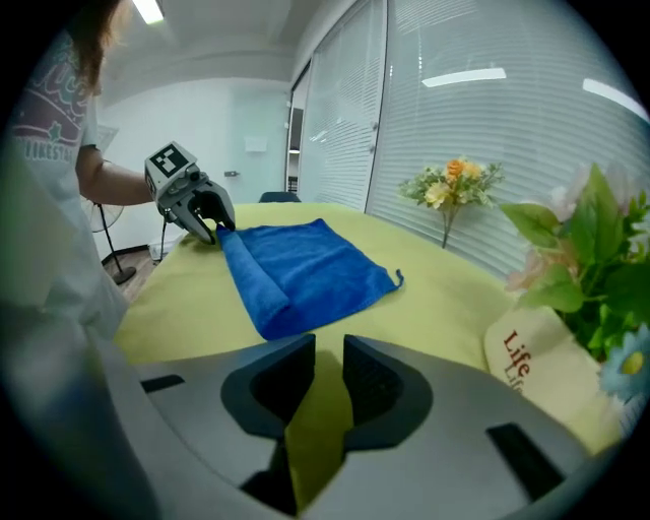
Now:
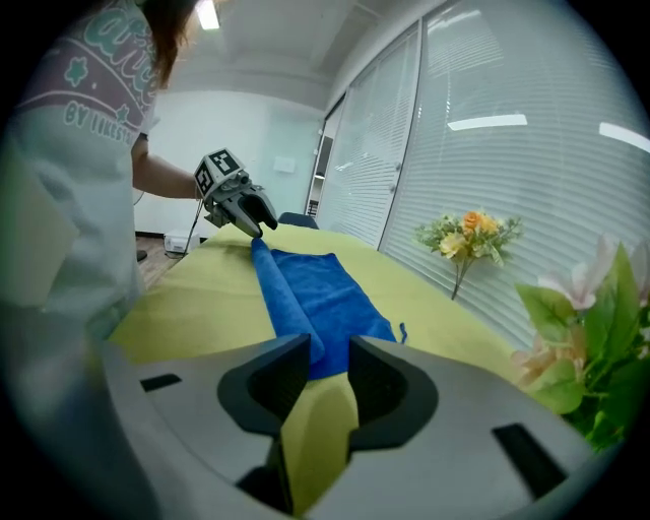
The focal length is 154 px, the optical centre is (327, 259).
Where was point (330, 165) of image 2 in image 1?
[304, 136]
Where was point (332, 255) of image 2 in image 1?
[320, 220]
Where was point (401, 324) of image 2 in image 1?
[397, 270]
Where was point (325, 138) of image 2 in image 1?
[294, 110]
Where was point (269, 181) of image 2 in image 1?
[242, 164]
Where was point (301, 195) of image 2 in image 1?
[277, 172]
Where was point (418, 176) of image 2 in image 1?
[396, 133]
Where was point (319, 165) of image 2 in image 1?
[292, 138]
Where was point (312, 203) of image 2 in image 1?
[291, 180]
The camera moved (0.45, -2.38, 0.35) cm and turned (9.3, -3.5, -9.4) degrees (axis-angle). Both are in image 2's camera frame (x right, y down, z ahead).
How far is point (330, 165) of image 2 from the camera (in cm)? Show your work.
Match in image 1: (304, 136)
Lens distortion: too large to triangulate
Depth by eye ≈ 144.8 cm
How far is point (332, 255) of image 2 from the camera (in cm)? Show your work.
Match in image 1: (320, 220)
Lens distortion: small
Corrected for the turn = (320, 220) rotated by (-9.3, 3.5, 9.4) degrees = (334, 246)
Parallax in y = 246 - 255 = -9 px, too small to triangulate
Depth by eye ≈ 39.5 cm
